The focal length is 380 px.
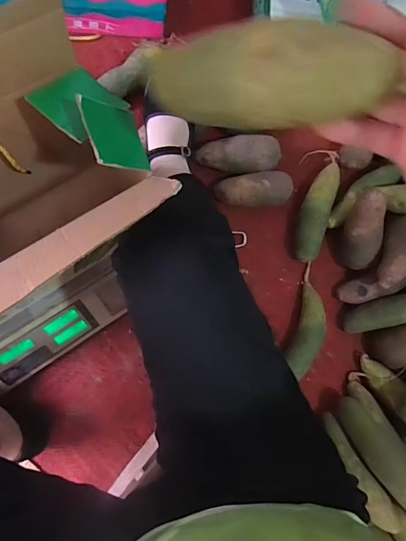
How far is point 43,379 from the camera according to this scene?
2.168 ft

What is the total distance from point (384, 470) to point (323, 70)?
68.6 cm

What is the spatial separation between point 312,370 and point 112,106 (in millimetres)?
614

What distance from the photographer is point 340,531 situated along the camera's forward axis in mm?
261

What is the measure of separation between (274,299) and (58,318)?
1.356 feet

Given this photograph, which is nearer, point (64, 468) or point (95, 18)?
point (64, 468)

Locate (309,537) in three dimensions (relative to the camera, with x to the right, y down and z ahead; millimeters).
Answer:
(70, 176, 247)

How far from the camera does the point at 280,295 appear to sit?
2.518 ft

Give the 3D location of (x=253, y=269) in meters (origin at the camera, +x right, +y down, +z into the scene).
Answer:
(0.102, -0.002, 0.767)

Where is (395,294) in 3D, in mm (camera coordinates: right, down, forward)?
(368, 45, 718)

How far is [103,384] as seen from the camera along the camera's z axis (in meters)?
0.689

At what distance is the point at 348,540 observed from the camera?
25.2 centimetres

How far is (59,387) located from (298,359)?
0.435 m

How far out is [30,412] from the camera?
64.8 cm

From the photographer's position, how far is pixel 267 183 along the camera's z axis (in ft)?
2.381

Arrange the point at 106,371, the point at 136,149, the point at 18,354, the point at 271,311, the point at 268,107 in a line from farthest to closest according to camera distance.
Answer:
the point at 271,311
the point at 106,371
the point at 18,354
the point at 136,149
the point at 268,107

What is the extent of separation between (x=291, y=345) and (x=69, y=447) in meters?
0.439

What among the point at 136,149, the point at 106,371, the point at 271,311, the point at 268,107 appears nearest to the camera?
the point at 268,107

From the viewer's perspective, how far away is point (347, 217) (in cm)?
74.6

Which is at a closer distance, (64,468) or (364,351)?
(64,468)

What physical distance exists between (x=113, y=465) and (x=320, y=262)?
1.860ft

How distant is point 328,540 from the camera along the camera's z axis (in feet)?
0.813

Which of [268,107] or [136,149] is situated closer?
[268,107]
